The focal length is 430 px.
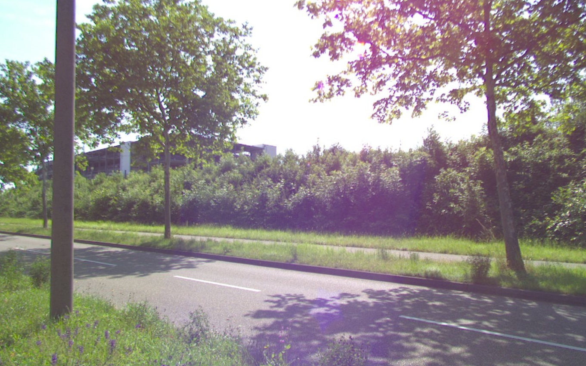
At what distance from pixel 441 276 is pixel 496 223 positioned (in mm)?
12823

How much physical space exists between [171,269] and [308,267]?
12.4 feet

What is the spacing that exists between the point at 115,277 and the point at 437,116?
1015cm

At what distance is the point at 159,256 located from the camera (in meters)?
15.1

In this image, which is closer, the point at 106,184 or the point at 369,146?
the point at 369,146

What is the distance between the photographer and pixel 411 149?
85.5 ft

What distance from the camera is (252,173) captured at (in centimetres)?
3895

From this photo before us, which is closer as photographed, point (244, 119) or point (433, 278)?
point (433, 278)

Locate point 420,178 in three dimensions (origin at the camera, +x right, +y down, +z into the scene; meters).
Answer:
(7.67, -0.24, 25.74)

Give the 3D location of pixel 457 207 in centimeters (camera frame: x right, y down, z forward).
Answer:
(847, 124, 2204)

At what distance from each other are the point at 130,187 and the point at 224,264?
39671mm

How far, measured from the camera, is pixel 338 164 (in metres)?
31.6

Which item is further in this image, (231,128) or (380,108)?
(231,128)

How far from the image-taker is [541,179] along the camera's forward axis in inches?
838

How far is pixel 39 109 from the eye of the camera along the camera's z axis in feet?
94.0

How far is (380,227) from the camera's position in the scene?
23.5m

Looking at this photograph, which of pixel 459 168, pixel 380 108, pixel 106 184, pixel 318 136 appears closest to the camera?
pixel 380 108

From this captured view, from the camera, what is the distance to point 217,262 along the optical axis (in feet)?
45.0

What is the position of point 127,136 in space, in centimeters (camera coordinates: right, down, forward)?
(-897, -245, 2346)

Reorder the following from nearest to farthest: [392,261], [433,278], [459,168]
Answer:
[433,278], [392,261], [459,168]

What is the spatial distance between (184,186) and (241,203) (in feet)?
37.9

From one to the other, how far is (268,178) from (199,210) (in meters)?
6.29

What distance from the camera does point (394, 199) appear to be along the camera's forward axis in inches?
947
